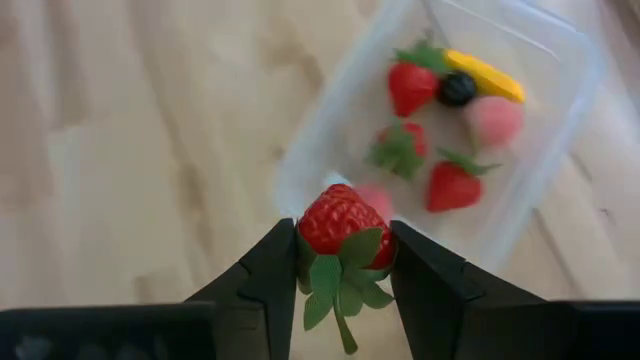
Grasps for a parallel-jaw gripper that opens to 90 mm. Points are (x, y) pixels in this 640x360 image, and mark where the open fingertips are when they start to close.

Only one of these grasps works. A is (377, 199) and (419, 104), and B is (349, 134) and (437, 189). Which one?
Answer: B

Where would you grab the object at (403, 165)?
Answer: [[365, 131], [432, 173]]

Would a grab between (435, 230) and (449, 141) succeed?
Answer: Yes

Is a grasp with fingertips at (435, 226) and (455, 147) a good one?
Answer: Yes

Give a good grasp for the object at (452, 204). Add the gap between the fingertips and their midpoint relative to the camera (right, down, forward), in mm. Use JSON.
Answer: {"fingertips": [[440, 138], [465, 228]], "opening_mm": 60, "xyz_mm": [88, 3, 211]}

